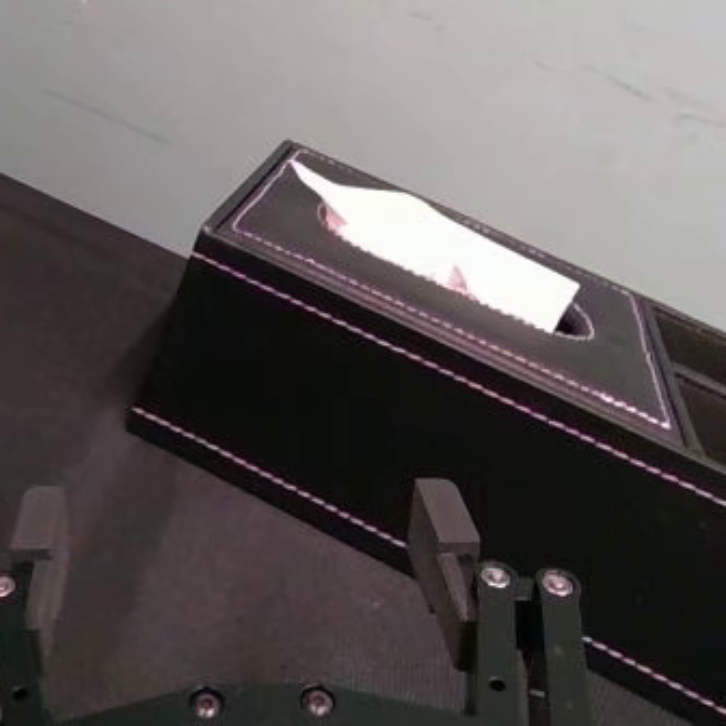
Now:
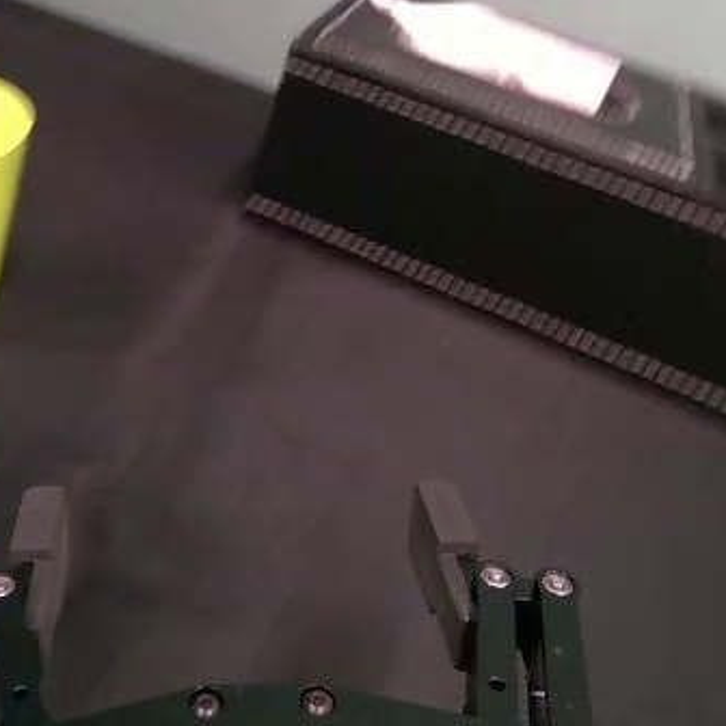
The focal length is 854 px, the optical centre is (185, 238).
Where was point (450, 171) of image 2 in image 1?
[387, 398]
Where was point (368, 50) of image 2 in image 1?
[293, 238]
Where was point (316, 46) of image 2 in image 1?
[233, 229]
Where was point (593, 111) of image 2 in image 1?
[549, 331]
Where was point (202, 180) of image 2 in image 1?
[78, 370]
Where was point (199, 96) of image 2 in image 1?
[82, 255]
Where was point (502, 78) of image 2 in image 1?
[445, 283]
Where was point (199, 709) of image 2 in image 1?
on the gripper
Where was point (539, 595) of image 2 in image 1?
on the gripper
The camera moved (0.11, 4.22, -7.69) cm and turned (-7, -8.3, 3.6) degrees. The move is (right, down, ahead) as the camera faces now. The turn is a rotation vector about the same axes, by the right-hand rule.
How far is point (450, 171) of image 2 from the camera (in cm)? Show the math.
Same point in image 1: (387, 398)
Lens distortion: small
Without the rotation = (387, 398) rotated by (7, 8.3, -3.6) degrees = (526, 279)
Shift in y = 279 - 171 = 108 px
Pixels from centre = 279 - 238 = 41 px
Depth = (focal length · move down - pixels from centre · move ahead) / shift = (854 · 4.22 - 41 · (-7.69)) / 108 = (3603.88 - (-315.29)) / 108 = 3919.17 / 108 = 36.3 cm
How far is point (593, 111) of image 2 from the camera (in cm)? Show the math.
Same point in image 1: (549, 331)
Lens distortion: small
Without the rotation = (549, 331) rotated by (7, 8.3, -3.6) degrees = (706, 201)
Shift in x = 706 - 593 = 113 px
Pixels from centre = 706 - 185 = 521 px
Depth = (focal length · move right - pixels from centre · move ahead) / shift = (854 · 0.11 - 521 · (-7.69)) / 113 = (93.94 - (-4006.49)) / 113 = 4100.43 / 113 = 36.3 cm
